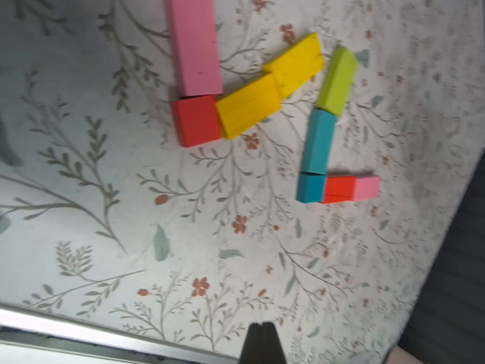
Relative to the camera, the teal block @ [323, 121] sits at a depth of 10 inches.
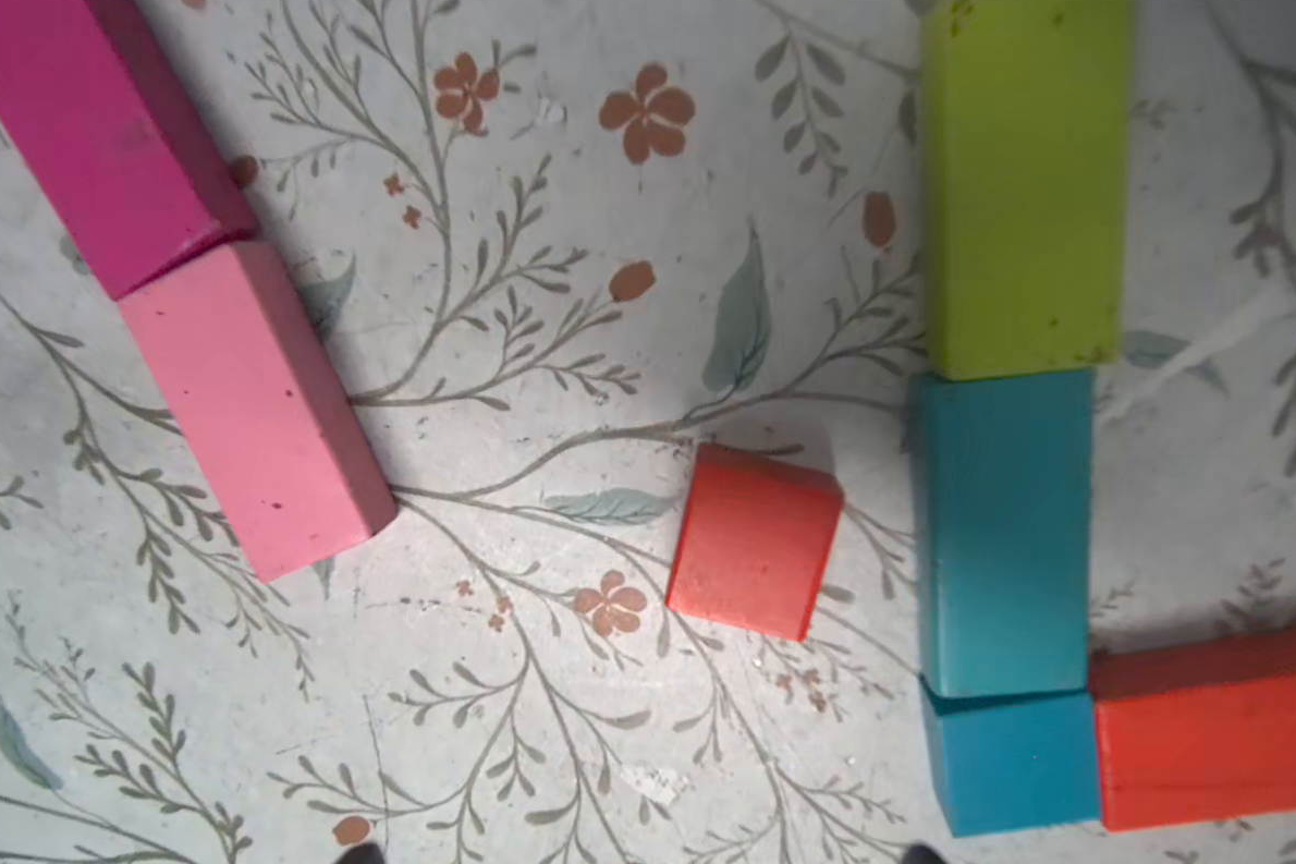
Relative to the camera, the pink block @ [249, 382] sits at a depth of 6 inches.
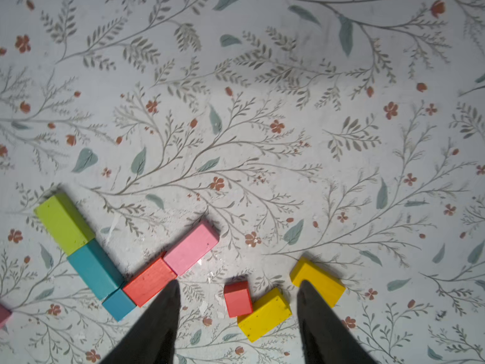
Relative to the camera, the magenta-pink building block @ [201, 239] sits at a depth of 9 inches.
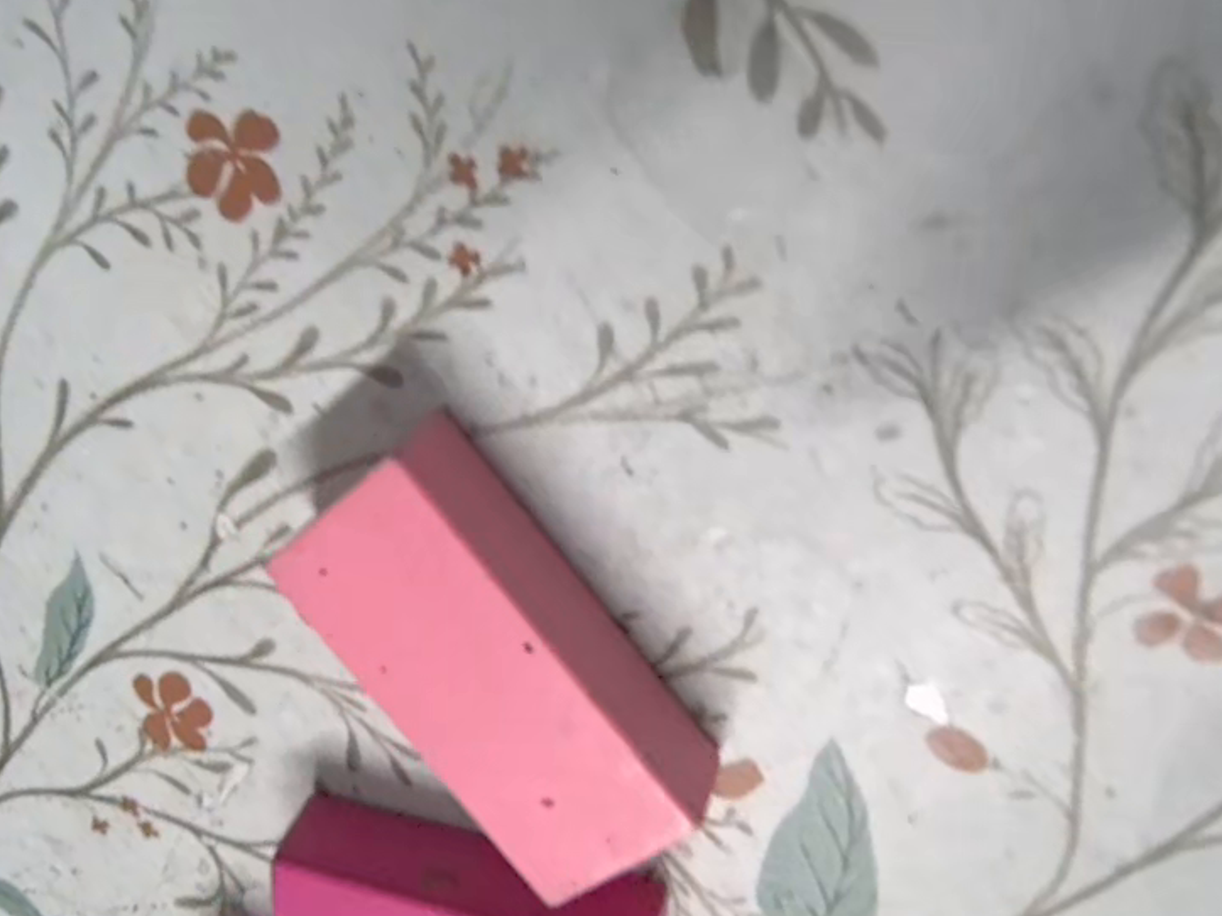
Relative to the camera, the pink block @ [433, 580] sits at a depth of 6 inches.
